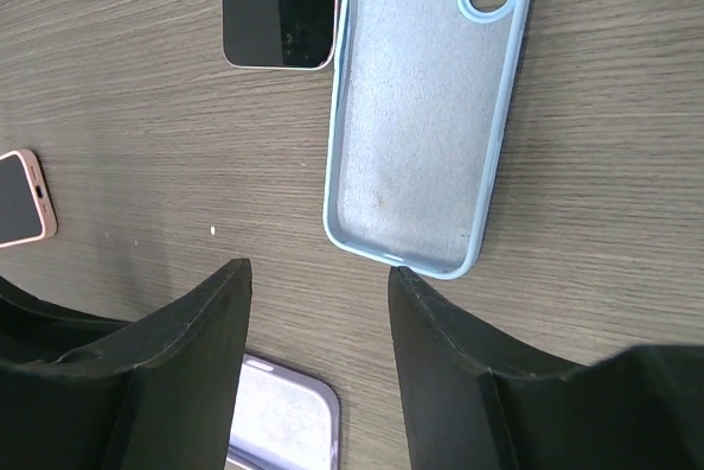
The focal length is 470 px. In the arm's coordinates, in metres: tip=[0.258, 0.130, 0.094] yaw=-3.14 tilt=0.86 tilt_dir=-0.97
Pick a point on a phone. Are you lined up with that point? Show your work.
Phone: pixel (1, 194)
Going straight down, the gripper lands at: (410, 230)
Offset right in the image ≈ -0.371 m
Offset up in the image ≈ -0.015 m, after correcting for the viewing angle (in raw pixels, the point is above the landing spot)
Image right, in the arm's axes = (cos(yaw), sin(yaw)) = (cos(-3.14), sin(-3.14)) = (-1.000, -0.002)
Image up, in the arm's axes = (-sin(yaw), cos(yaw)) = (0.002, -1.000)
Move = offset right × image right + offset up × image up = -0.371 × (-1.000, -0.002) + (-0.015) × (0.002, -1.000) = (0.371, 0.016) m
Goal = tip + move = (0.258, 0.130) + (0.371, 0.016) = (0.629, 0.146) m
Length of the move = √(0.371² + 0.016²) = 0.371 m
Lined up (within 0.02 m)? 0.371 ≥ 0.02, so no
